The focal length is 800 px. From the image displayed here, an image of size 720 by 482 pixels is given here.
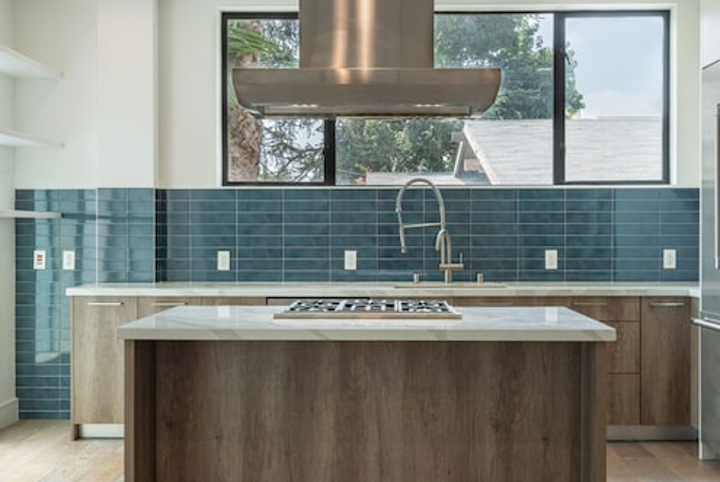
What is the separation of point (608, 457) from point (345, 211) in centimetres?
210

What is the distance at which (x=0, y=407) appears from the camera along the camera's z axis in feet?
16.1

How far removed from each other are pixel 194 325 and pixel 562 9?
3.46 meters

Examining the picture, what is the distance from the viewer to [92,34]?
5128 mm

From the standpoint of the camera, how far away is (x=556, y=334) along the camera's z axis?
2557 millimetres

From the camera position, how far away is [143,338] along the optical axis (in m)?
2.65

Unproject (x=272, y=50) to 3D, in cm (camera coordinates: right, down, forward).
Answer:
(-56, -123, 517)

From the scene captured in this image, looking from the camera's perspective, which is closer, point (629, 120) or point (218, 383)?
point (218, 383)

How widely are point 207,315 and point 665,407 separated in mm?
2819

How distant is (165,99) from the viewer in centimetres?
513

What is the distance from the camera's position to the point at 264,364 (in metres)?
2.83

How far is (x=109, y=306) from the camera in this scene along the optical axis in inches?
182

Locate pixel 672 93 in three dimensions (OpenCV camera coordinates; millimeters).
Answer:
(1972, -927, 5001)

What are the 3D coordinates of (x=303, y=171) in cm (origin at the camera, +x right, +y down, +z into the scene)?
(-36, -45, 514)

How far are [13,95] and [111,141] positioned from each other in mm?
737

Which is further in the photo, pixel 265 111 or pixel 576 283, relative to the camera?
pixel 576 283

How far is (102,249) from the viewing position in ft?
16.4

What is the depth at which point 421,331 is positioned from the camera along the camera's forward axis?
255cm

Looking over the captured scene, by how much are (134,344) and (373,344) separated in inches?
31.7

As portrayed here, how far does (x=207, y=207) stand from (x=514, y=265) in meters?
1.97

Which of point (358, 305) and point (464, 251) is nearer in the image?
point (358, 305)
